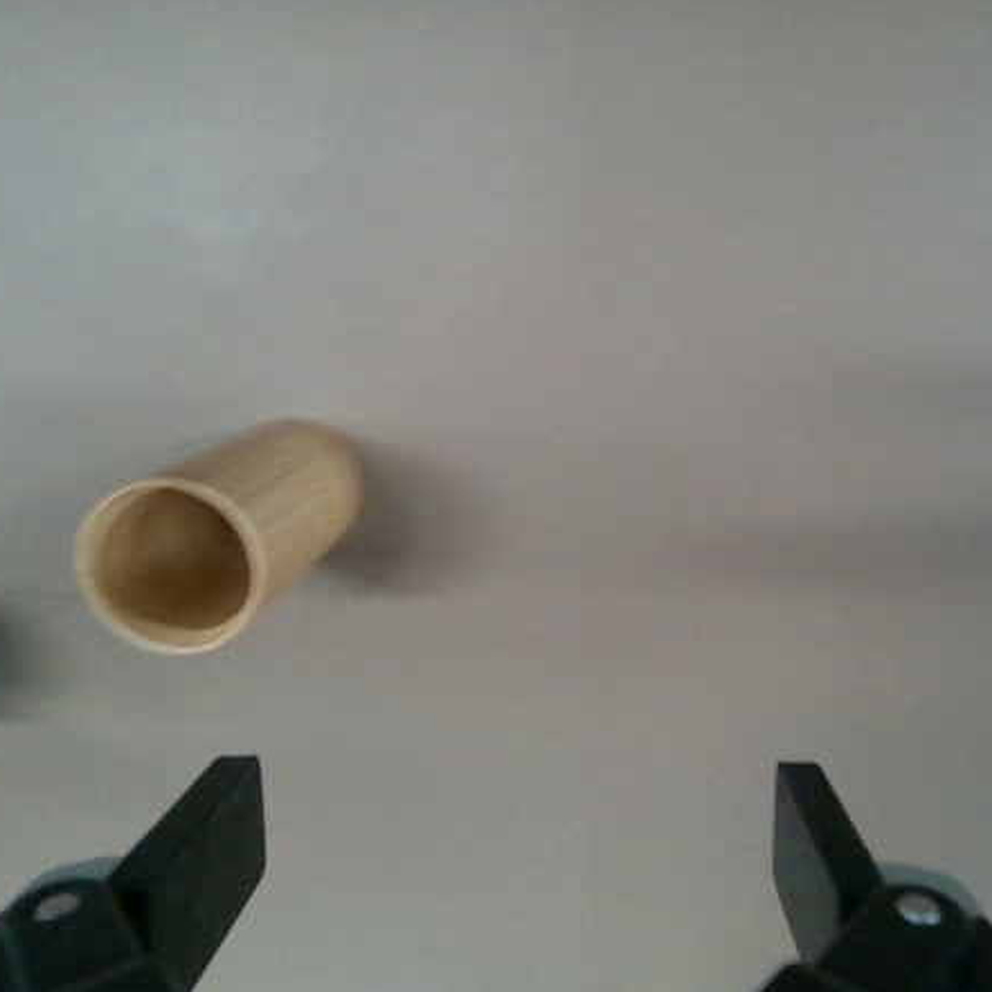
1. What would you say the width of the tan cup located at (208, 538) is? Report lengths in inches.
About 3.1 in.
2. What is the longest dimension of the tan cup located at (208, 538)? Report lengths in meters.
About 0.149 m.
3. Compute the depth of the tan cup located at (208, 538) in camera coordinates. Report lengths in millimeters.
About 461 mm.
